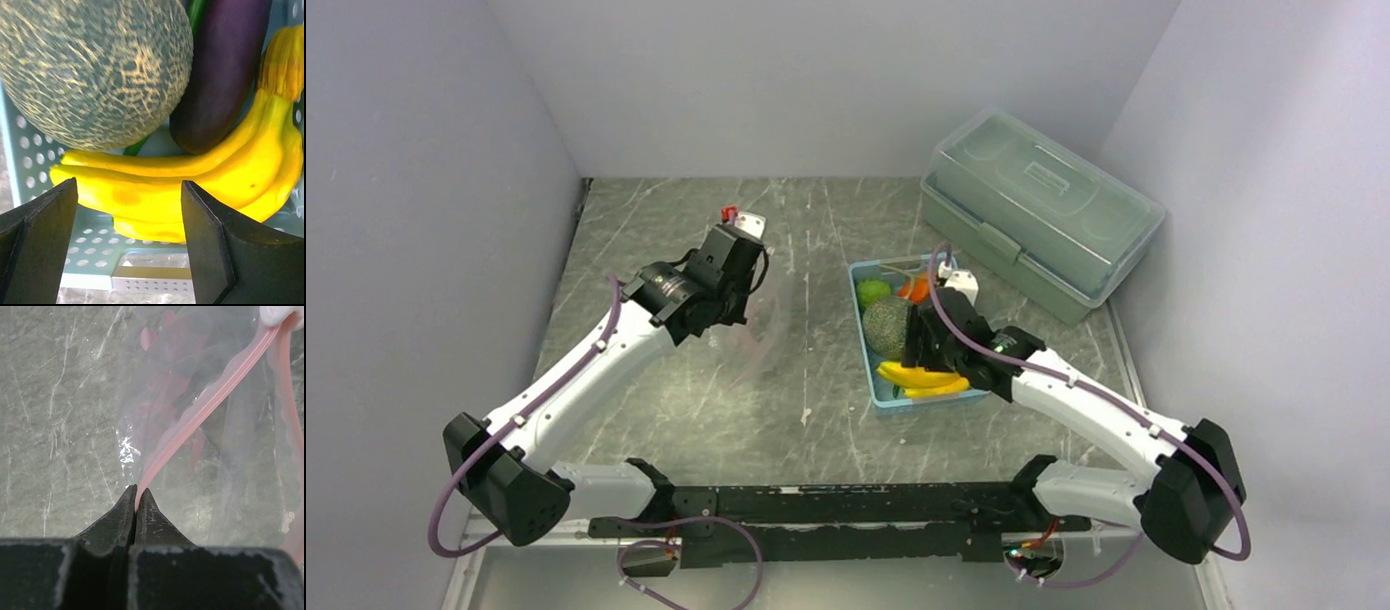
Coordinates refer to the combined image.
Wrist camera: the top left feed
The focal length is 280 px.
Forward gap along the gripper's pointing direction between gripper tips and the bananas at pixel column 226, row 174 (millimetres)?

Approximately 22 mm

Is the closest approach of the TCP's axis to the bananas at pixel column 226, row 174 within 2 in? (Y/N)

N

